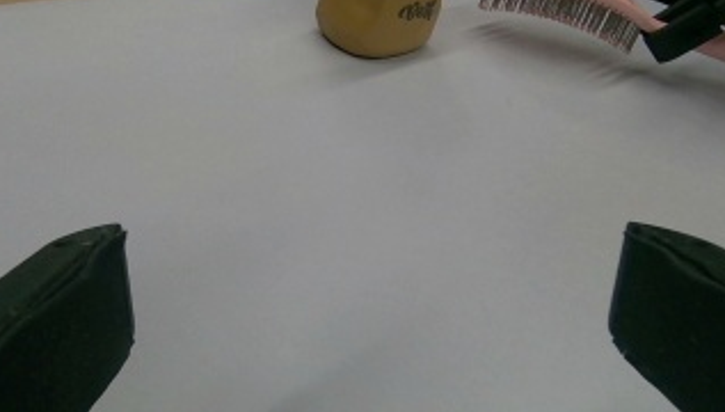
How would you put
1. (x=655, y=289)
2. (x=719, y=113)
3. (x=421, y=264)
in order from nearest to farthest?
(x=655, y=289), (x=421, y=264), (x=719, y=113)

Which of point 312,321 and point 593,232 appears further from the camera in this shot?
point 593,232

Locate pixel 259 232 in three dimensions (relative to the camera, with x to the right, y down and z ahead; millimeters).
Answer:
(-42, 11, 199)

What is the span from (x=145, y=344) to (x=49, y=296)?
9.9 cm

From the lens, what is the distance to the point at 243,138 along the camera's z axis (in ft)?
0.804

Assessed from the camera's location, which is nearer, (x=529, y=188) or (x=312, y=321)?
(x=312, y=321)

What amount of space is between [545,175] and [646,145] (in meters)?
0.090

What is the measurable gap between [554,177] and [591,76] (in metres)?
0.151

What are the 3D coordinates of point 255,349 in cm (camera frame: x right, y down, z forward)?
(-3.5, 4.7, 16.0)

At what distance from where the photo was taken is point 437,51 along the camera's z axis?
14.41 inches

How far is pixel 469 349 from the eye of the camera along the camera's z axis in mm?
177

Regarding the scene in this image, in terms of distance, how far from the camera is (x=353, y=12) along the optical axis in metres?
0.316

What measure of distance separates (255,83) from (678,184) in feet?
0.797

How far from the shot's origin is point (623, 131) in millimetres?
322

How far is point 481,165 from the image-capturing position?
265 millimetres

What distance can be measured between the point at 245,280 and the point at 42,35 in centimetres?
22.9

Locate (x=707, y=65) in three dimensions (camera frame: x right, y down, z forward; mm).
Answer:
(285, -117, 438)

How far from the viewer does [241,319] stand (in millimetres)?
167

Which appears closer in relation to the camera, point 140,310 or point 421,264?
point 140,310

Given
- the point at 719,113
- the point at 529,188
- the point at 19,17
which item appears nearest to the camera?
the point at 529,188

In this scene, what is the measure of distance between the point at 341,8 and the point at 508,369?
0.797 feet

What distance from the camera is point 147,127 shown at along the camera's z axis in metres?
0.238

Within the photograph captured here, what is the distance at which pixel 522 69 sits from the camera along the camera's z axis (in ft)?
1.207
